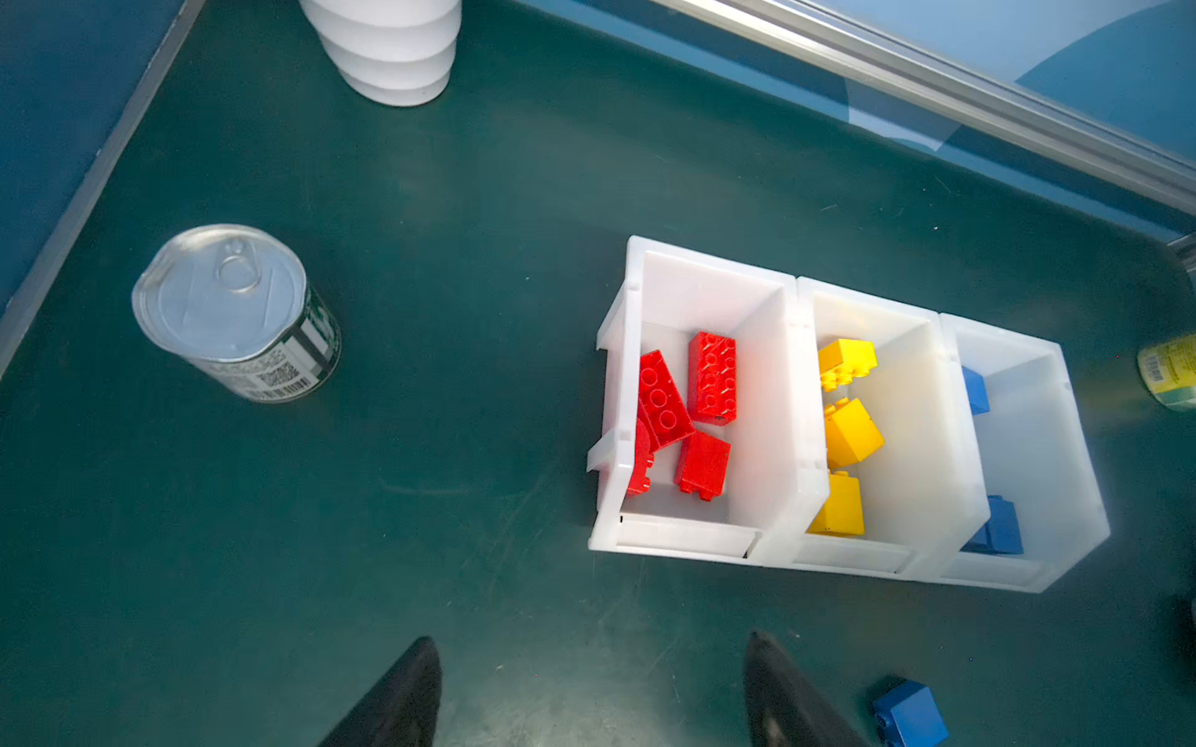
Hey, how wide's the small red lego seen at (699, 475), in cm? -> 3.5 cm
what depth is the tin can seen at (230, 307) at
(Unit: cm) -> 21.4 cm
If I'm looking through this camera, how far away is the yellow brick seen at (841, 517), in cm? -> 29.5 cm
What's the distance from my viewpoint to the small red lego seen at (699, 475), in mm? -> 296 mm
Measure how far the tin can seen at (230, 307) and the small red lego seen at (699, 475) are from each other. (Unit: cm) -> 29.0 cm
